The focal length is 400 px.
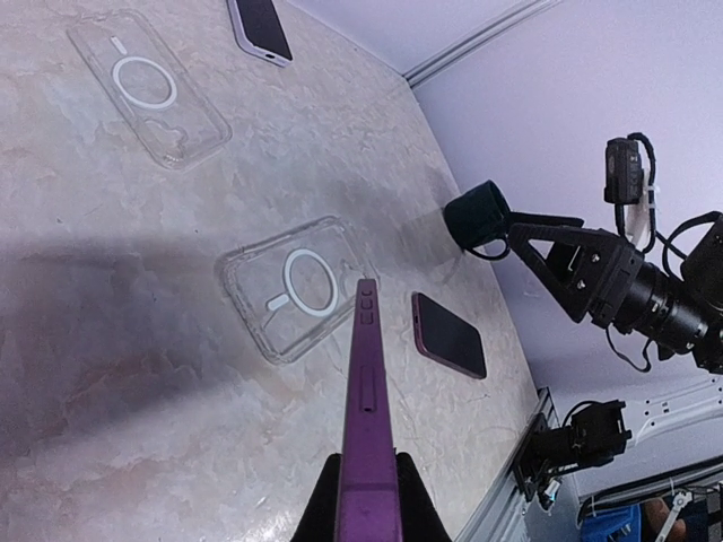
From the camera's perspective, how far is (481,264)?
669 millimetres

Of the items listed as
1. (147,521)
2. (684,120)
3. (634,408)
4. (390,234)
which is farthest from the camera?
(684,120)

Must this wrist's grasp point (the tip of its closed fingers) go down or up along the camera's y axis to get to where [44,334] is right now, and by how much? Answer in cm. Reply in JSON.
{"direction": "up", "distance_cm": 2.2}

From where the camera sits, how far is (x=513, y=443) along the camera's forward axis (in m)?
0.496

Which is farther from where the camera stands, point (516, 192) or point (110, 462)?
point (516, 192)

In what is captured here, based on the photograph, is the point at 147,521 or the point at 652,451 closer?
the point at 147,521

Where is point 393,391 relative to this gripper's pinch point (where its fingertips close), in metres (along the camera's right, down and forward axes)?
(0.025, 0.052, 0.239)

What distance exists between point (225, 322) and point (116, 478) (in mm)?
113

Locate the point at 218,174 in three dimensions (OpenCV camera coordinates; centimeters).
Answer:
(-10.5, -7.1, 27.2)

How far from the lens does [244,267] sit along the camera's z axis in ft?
0.852

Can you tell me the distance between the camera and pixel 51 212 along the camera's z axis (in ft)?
0.533

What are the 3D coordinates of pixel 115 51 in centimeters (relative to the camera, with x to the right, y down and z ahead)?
(-18.3, -16.3, 22.5)

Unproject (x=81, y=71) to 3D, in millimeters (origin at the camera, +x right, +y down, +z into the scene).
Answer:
(-188, -134, 197)

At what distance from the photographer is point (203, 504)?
0.559ft

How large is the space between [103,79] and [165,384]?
20.6 centimetres

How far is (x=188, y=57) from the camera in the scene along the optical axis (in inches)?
11.27

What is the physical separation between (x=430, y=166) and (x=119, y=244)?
21.76 inches

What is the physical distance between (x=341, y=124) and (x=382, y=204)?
0.111 meters

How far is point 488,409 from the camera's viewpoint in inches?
18.49

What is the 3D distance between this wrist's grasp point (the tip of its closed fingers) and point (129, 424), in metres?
0.133

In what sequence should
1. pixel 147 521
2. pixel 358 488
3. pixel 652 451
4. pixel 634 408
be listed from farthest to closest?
pixel 652 451
pixel 634 408
pixel 147 521
pixel 358 488

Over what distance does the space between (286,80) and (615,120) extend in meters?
0.609

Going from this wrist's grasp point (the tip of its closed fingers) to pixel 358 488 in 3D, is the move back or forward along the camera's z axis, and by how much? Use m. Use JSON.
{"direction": "back", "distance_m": 0.029}

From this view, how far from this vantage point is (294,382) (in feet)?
0.835

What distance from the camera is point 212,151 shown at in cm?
27.3

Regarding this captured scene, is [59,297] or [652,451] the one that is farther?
[652,451]

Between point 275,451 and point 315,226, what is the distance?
0.190m
